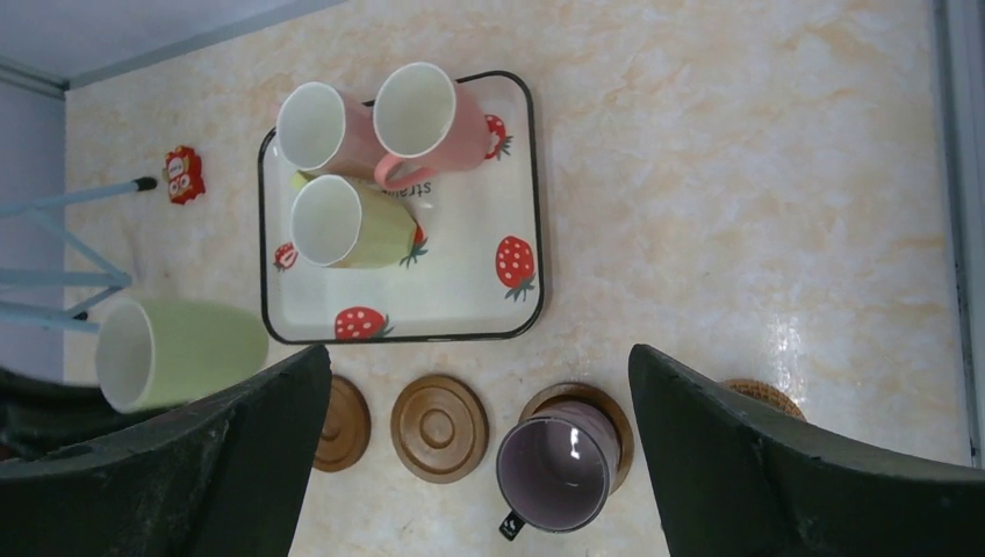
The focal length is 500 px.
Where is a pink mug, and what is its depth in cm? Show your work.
Pixel: (429, 118)
Endpoints: (406, 65), (437, 172)
Size in the image = √((437 − 406)² + (172 − 65)²) = 111 px
True size ≈ 9.5 cm
Depth = focal length × true size ÷ size in the image = 500 × 9.5 ÷ 111 = 42.8 cm
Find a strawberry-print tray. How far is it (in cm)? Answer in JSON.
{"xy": [460, 293], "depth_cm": 52.1}
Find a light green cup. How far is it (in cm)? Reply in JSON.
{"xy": [182, 347], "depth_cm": 36.2}
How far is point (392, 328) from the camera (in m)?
0.550
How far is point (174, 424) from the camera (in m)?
0.086
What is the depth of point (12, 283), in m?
0.589
